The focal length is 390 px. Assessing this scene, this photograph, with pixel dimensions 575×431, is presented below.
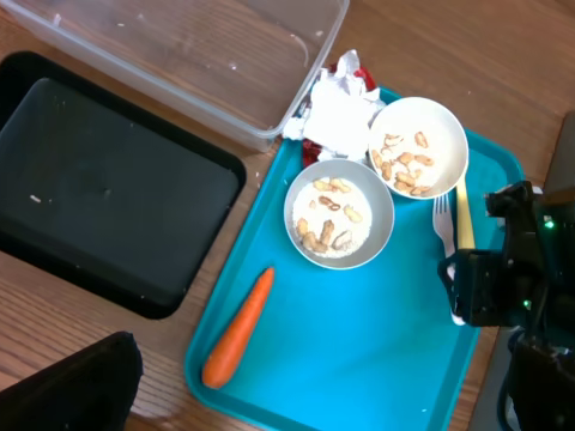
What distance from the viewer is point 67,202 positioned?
0.44 metres

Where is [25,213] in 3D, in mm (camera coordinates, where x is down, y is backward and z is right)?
(-2, -437, -274)

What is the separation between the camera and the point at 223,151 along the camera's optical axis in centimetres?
42.7

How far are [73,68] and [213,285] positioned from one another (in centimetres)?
28.7

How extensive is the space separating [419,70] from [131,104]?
35.6 cm

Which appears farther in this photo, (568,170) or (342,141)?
(568,170)

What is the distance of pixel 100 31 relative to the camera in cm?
46.7

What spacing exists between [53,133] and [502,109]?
0.55m

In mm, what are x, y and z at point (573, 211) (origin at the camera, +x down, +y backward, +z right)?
(-3, -224, 178)

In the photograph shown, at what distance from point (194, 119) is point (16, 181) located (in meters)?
0.20

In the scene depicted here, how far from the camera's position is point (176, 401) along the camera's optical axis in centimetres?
42.4

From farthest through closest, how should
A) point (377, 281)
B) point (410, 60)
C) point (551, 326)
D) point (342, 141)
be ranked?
point (410, 60)
point (377, 281)
point (342, 141)
point (551, 326)

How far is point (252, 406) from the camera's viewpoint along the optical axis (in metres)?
0.42

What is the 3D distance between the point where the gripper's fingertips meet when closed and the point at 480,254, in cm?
28.9

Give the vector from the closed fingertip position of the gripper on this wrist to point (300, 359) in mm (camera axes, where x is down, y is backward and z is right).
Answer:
(128, -341, 7)

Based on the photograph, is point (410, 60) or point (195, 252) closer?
point (195, 252)

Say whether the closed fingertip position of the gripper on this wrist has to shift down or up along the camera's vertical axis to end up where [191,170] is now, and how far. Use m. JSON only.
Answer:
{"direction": "up", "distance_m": 0.085}

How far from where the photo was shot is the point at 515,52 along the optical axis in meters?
0.51

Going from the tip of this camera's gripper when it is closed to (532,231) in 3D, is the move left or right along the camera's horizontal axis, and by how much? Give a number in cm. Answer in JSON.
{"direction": "right", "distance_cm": 19.5}

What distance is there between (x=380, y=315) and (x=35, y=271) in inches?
14.81

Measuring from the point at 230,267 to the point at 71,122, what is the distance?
9.35 inches

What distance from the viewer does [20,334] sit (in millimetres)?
422

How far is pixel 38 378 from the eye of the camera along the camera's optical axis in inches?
2.83

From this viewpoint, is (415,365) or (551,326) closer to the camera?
(551,326)

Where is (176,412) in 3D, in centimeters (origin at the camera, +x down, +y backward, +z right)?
(20.9, -42.3, -11.6)

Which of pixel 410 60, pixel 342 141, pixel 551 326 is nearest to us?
pixel 551 326

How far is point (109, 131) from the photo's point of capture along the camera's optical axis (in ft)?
1.49
